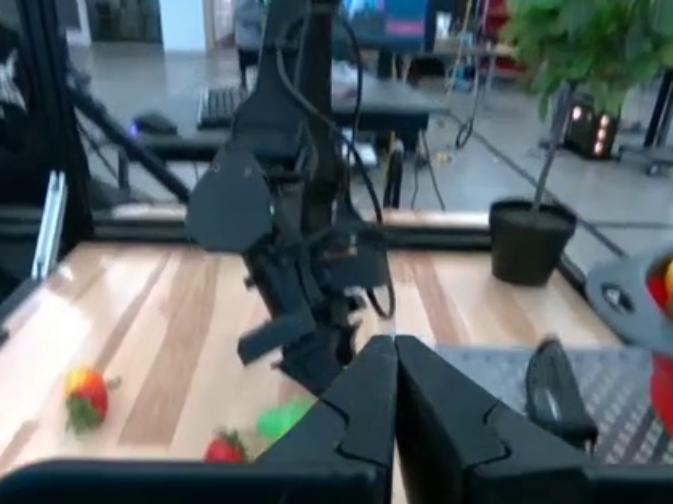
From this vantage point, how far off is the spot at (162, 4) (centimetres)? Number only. 480.5
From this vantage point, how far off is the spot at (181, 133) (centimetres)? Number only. 117.3
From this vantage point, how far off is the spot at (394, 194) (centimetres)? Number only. 169.0
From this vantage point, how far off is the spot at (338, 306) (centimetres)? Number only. 45.3
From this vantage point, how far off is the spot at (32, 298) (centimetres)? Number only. 64.9
